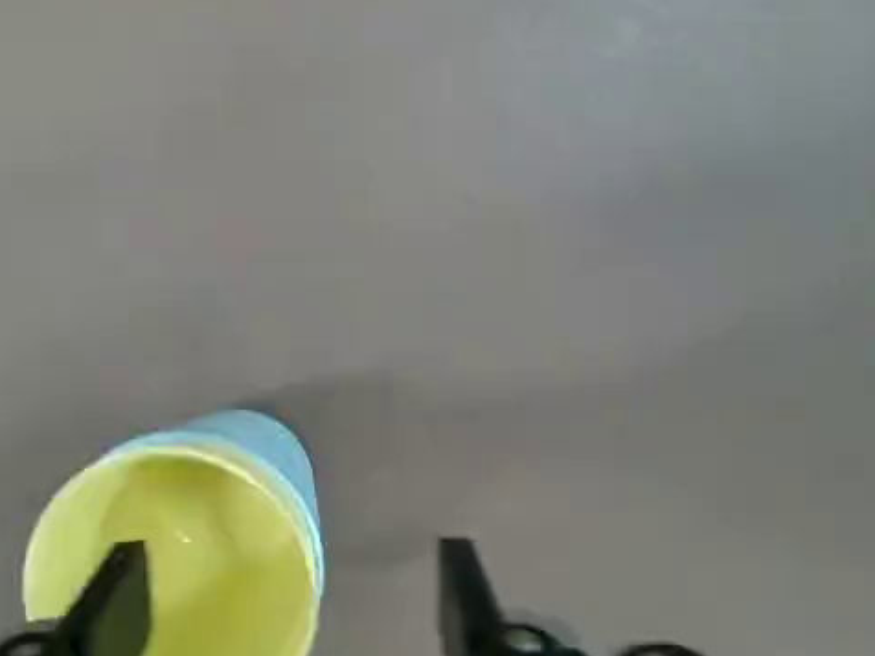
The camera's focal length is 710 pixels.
**Question:** How far off is the yellow IKEA cup at x=186, y=574 from the hand's fingertips?
**Answer:** Estimated at 3.3 in.

